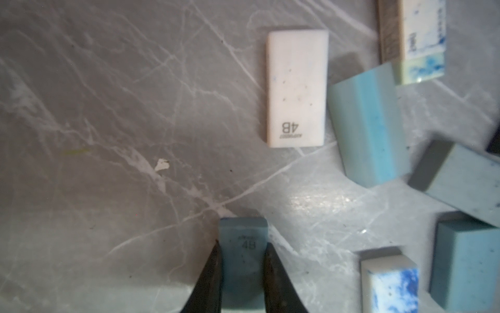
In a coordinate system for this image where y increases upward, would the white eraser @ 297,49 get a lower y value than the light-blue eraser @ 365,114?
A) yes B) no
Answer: B
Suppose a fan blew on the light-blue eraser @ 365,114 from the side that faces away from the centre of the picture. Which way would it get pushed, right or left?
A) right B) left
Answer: B
